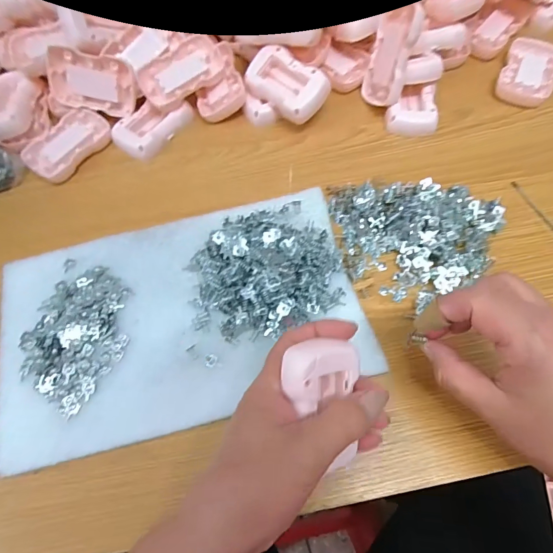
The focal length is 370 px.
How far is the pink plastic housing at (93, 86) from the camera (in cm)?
39.0
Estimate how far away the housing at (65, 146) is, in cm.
39.8
